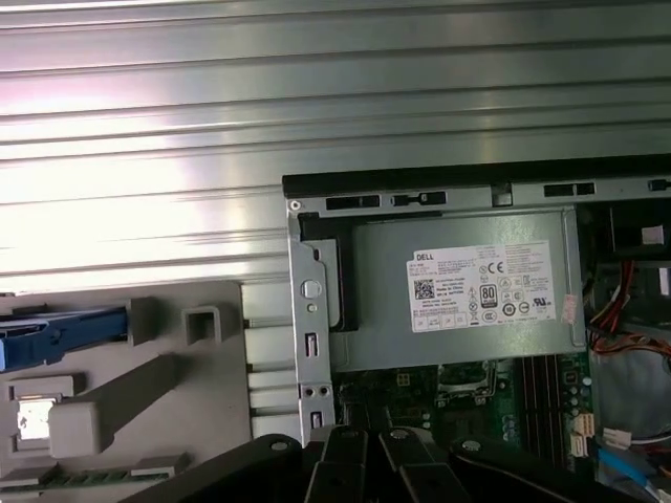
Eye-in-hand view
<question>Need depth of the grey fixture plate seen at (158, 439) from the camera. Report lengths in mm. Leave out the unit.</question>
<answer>359</answer>
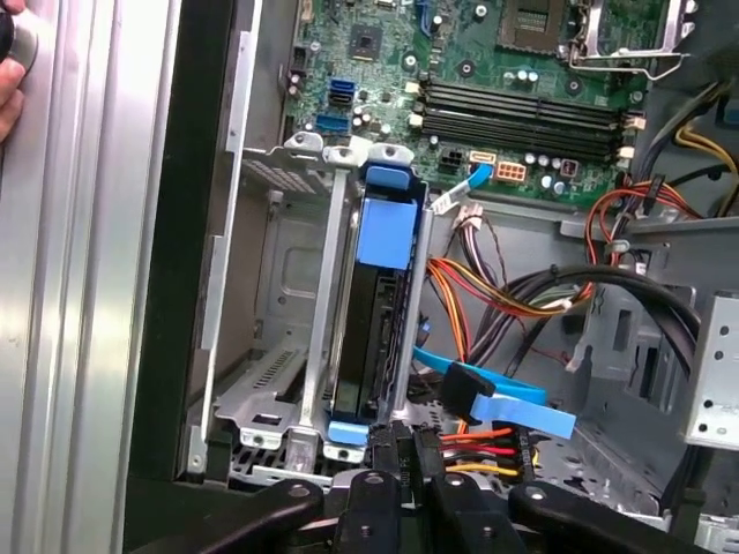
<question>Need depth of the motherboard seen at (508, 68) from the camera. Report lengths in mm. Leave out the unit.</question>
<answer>313</answer>
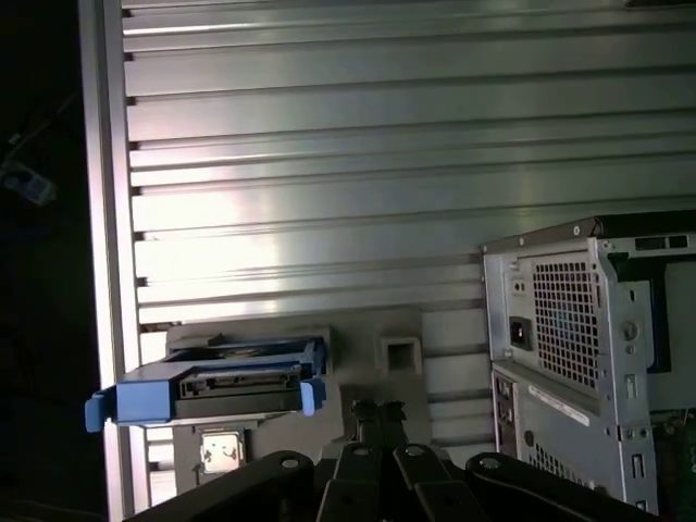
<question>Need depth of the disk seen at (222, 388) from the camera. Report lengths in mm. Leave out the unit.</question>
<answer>217</answer>
